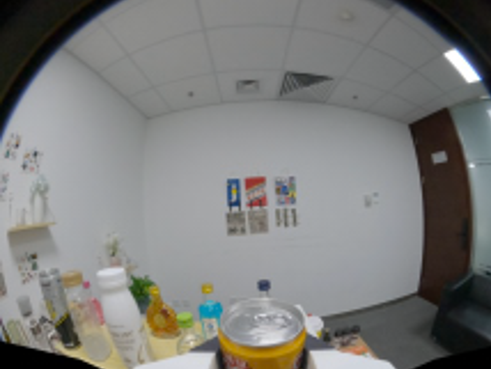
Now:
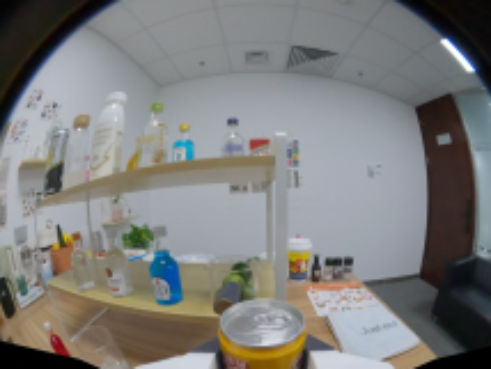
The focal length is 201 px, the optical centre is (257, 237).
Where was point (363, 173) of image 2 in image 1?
[360, 203]
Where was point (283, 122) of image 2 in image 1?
[278, 157]
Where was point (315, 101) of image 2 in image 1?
[309, 132]
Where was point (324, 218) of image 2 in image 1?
[323, 254]
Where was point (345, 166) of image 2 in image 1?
[342, 198]
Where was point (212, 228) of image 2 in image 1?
[212, 270]
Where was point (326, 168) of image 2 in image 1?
[323, 203]
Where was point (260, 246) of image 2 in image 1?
hidden
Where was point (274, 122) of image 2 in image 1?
[268, 158]
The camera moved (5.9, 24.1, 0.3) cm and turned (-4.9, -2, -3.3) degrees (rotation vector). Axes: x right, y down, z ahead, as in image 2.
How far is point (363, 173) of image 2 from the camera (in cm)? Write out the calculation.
Same point in image 1: (360, 203)
Lens distortion: too large to triangulate
Estimated depth: about 191.2 cm
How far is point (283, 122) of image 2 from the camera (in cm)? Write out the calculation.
Same point in image 1: (278, 157)
Lens distortion: too large to triangulate
Estimated depth: about 182.9 cm
